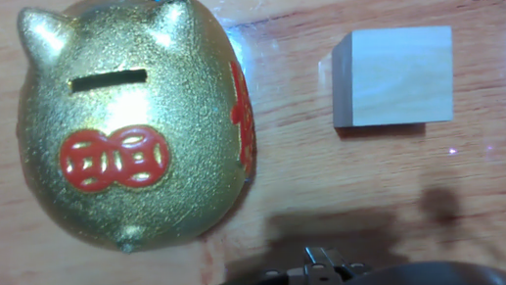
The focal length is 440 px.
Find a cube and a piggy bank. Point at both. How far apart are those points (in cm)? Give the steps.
Cube: pixel (392, 62), depth ≈ 26.7 cm
Piggy bank: pixel (136, 135), depth ≈ 20.5 cm
Difference in the image plane ≈ 14.7 cm
Depth difference = 26.7 − 20.5 = 6.2 cm
Straight-line distance = √(difference in the image plane² + depth difference²) = √(14.7² + 6.2²) = 16.0 cm
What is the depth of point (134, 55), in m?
0.210
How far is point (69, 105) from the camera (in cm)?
20.8
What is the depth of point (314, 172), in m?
0.330
